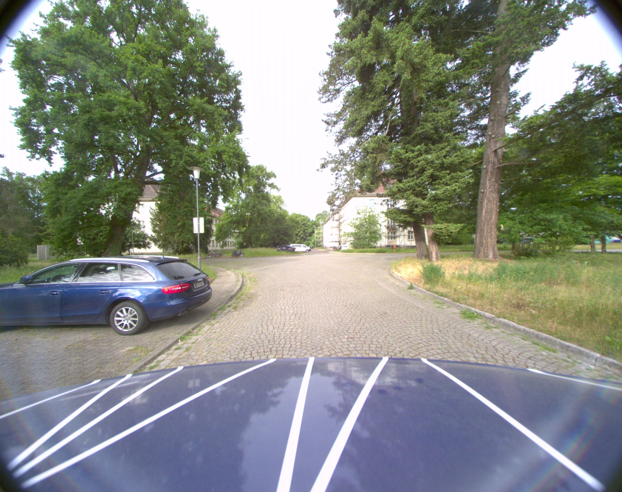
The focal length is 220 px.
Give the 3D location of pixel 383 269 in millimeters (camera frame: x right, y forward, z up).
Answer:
(4806, 14716, -1430)

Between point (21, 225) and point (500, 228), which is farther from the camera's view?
point (21, 225)

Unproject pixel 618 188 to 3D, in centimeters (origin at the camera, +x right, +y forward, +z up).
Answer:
(2068, 1475, 401)

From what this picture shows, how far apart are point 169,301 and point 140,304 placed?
0.48 m

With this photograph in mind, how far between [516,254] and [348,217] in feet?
127

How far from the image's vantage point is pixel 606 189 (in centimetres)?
1541

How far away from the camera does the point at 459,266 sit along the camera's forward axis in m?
10.8

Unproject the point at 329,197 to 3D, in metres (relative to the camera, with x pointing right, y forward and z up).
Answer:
(1.31, 16.85, 3.91)

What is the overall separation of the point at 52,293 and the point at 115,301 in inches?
46.9

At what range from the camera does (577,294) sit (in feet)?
18.8

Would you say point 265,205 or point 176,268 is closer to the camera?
point 176,268

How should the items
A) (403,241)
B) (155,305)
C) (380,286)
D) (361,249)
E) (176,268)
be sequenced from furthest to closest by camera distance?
(403,241) → (361,249) → (380,286) → (176,268) → (155,305)

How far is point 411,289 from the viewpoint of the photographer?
300 inches

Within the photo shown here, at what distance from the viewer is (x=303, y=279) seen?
10.7 meters

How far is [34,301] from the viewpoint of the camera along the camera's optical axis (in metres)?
3.95

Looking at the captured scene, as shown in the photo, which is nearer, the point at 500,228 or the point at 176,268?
the point at 176,268

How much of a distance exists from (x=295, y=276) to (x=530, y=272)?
9262 mm

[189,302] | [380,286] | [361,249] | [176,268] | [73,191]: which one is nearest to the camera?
[189,302]

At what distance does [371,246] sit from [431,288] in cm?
3371

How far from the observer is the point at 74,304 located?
3.91m

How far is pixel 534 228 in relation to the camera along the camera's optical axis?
10511 millimetres

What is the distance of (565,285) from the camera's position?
20.4 feet

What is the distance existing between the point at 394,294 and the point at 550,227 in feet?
27.4
